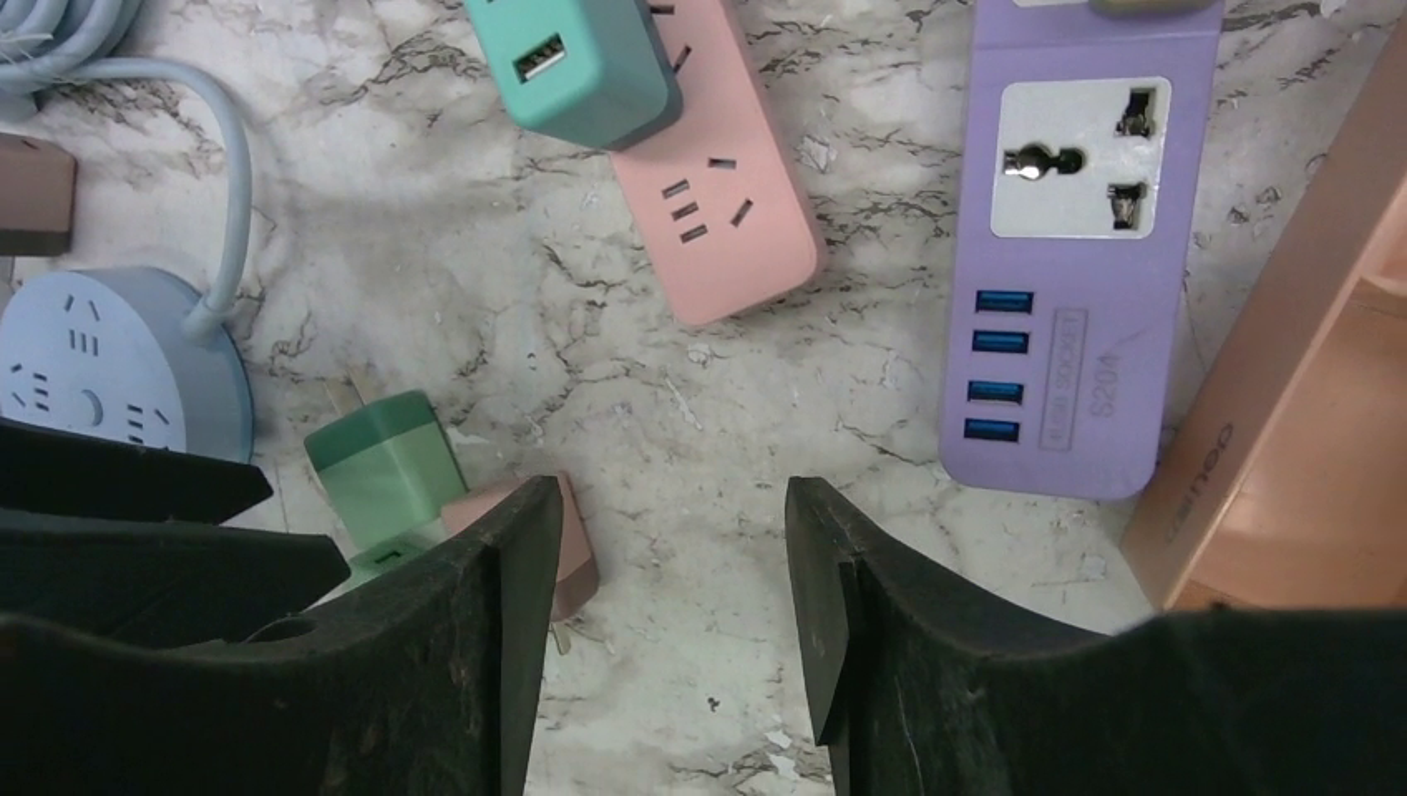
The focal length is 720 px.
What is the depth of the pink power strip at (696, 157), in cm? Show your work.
Real size ~ 4.4 cm
Edges: (622, 186), (774, 127)
Size in pixels = sqrt((774 - 622)**2 + (186 - 127)**2) = 163 px
Distance from the camera = focal length * real size / size in pixels = 720 * 4.4 / 163 = 19.4 cm
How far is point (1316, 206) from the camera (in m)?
0.161
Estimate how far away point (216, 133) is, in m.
0.272
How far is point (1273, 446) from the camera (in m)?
0.180
